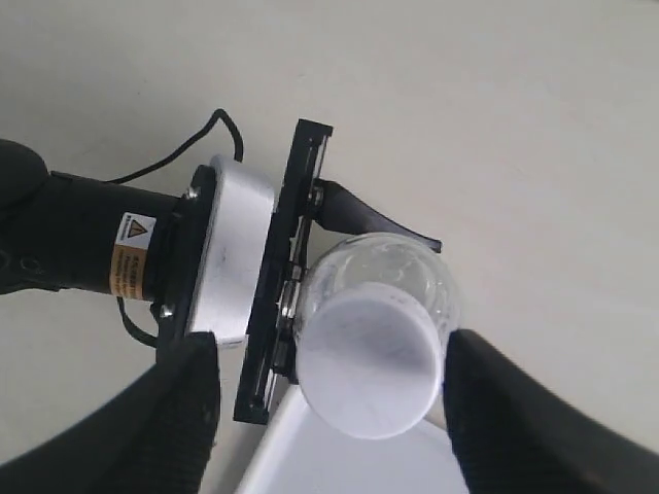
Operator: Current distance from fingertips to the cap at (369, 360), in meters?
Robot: Something like 0.009 m.
